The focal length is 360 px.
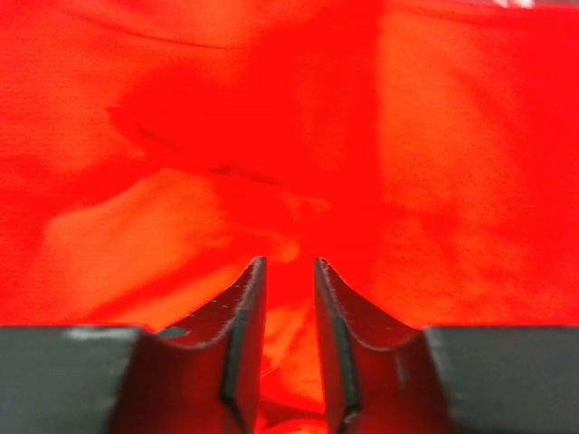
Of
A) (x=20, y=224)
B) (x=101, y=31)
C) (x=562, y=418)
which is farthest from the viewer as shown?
(x=20, y=224)

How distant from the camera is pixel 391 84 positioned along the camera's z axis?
0.186 metres

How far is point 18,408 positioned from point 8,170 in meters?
0.246

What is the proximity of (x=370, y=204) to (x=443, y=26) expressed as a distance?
9.8 cm

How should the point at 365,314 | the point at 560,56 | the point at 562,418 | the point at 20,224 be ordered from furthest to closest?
the point at 20,224, the point at 560,56, the point at 365,314, the point at 562,418

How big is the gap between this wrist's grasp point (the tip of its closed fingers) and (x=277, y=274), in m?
0.058

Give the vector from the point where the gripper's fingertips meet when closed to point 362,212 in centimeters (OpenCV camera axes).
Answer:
(4.0, -2.4, 4.7)

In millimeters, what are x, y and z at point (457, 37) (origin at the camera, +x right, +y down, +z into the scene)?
(84, -94, 180)

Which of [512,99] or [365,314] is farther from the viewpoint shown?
[512,99]

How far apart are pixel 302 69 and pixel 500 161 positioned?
0.380 ft

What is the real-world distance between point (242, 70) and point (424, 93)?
0.099m

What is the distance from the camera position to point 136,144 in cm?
20.6

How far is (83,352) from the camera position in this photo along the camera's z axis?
3.3 cm

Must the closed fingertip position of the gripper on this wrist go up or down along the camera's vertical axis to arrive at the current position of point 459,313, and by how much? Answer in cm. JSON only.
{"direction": "down", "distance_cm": 3.2}

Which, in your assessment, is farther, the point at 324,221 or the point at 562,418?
the point at 324,221

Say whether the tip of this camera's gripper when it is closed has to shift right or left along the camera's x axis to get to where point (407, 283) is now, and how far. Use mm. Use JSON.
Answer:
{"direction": "right", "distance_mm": 66}

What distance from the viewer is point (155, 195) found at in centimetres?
20.9

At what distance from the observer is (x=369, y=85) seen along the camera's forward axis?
0.616ft

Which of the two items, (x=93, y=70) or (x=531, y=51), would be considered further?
(x=93, y=70)

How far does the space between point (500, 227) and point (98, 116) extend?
9.29 inches

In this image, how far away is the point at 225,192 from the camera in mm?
204

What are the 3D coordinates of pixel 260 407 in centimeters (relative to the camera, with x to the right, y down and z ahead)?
(-2.0, 11.4, 21.5)

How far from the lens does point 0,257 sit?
0.224 metres

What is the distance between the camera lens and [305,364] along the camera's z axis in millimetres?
210

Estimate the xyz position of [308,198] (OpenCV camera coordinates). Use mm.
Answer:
(8, -13, 199)

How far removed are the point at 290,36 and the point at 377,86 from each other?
54mm

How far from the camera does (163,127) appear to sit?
0.667ft
